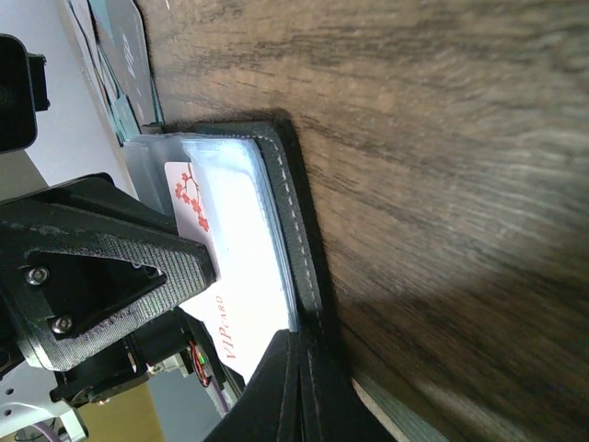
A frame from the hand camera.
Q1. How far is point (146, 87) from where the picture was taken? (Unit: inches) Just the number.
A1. 6.3

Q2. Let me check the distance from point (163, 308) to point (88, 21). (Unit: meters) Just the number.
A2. 0.220

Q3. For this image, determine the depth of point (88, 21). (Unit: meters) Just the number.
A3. 0.240

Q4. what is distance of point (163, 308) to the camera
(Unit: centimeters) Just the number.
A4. 12.9

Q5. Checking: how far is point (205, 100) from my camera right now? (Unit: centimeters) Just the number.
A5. 10.6

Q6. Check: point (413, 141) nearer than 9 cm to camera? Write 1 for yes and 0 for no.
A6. 1

